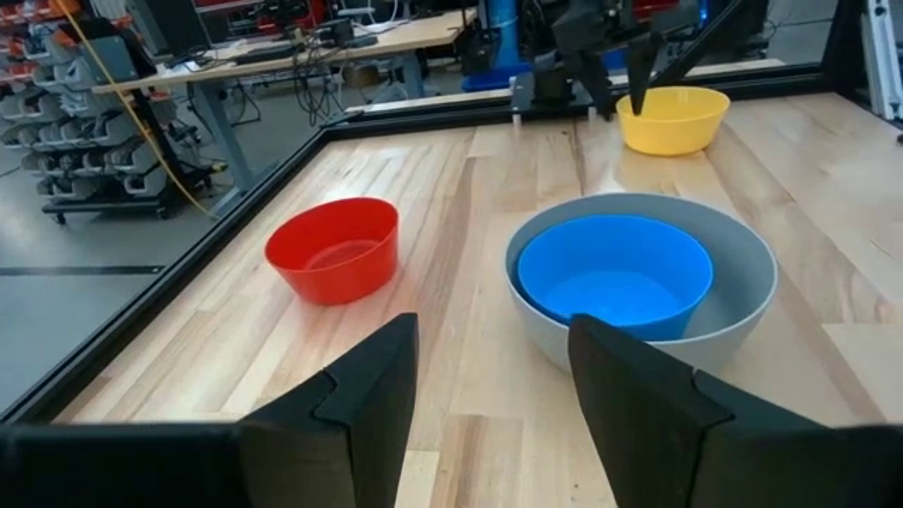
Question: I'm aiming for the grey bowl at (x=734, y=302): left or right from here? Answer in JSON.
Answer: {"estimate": "right"}

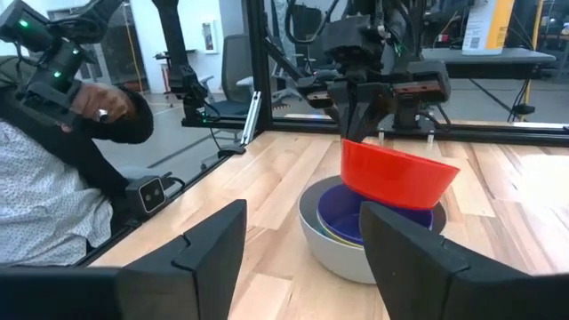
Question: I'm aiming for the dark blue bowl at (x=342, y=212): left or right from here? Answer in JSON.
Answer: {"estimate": "right"}

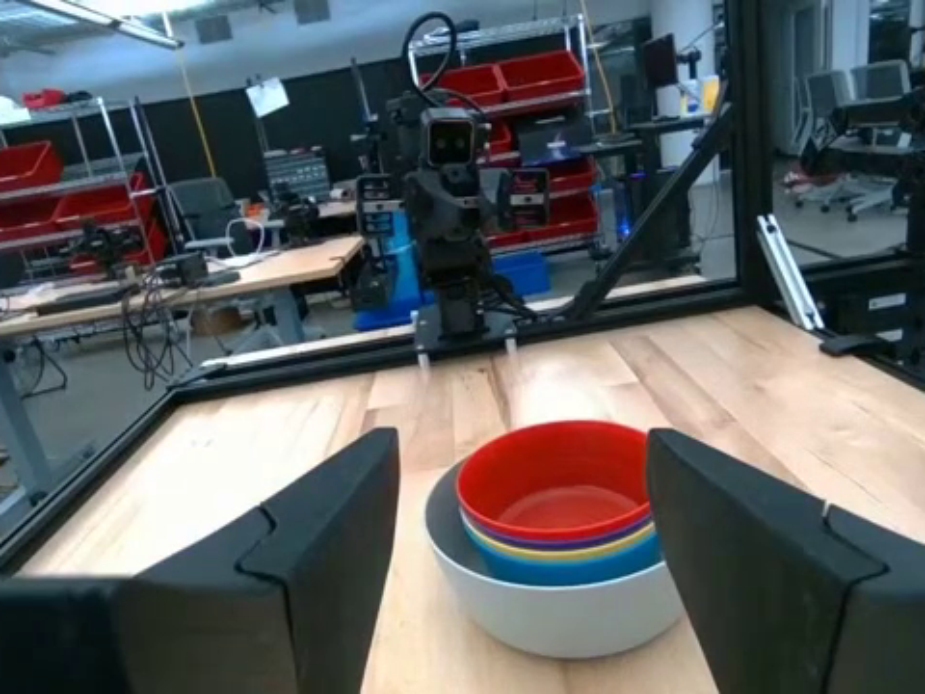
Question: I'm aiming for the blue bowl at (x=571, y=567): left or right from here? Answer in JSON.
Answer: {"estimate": "right"}

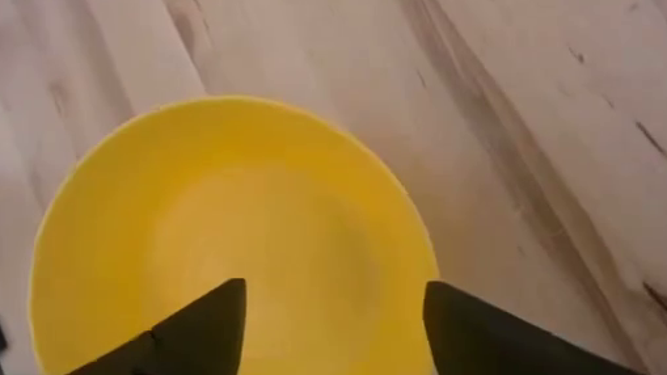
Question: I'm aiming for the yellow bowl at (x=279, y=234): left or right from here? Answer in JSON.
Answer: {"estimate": "left"}

